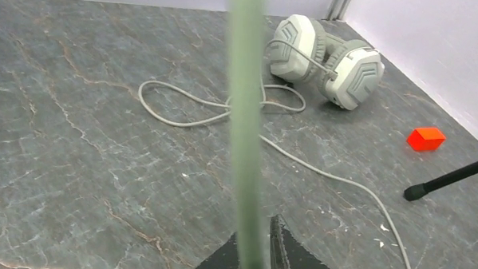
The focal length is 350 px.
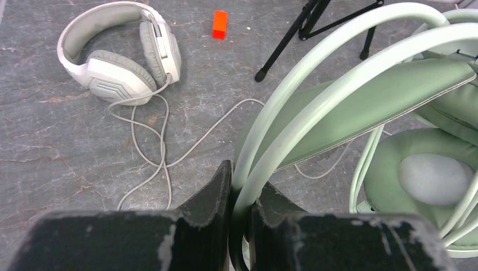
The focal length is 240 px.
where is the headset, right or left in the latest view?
left
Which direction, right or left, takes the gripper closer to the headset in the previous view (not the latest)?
right
